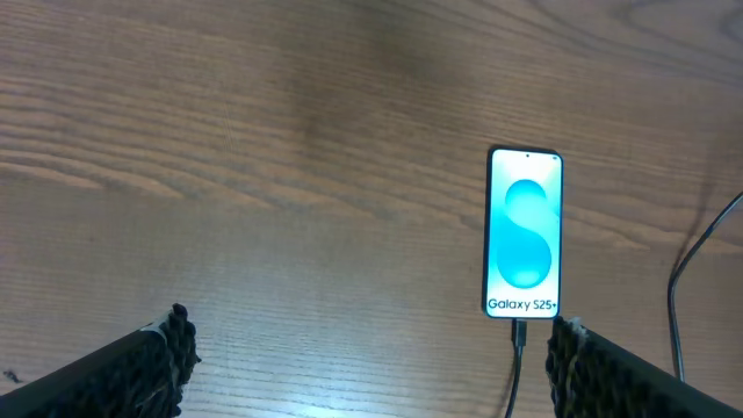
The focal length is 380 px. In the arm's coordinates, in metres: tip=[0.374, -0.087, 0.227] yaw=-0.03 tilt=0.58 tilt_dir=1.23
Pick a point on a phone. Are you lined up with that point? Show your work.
Phone: at (523, 259)
Going straight down, the gripper lands at: (319, 273)
Offset right in the image ≈ 0.187 m
Offset up in the image ≈ 0.013 m
Image right, in the arm's axes = (cos(yaw), sin(yaw)) = (cos(-0.03), sin(-0.03)) = (1.000, -0.030)
Image up, in the arm's axes = (-sin(yaw), cos(yaw)) = (0.030, 1.000)
Move = offset right × image right + offset up × image up = 0.187 × (1.000, -0.030) + 0.013 × (0.030, 1.000) = (0.187, 0.007) m
New position = tip + move = (0.374, -0.087) + (0.187, 0.007) = (0.561, -0.080) m
Distance to move = √(0.187² + 0.007²) = 0.187 m
Lined up (within 0.02 m)? 0.187 ≥ 0.02, so no
